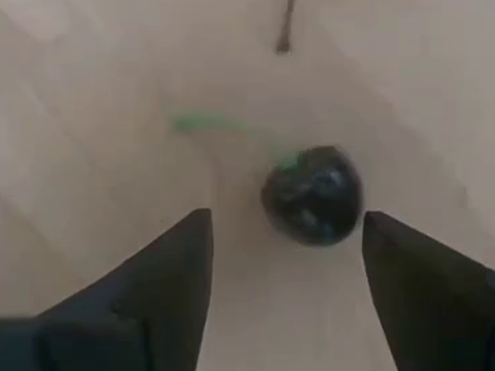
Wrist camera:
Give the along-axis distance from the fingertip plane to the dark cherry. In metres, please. 0.011
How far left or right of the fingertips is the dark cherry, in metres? 0.006 to the right
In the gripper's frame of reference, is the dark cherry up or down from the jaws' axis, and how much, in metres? 0.009 up
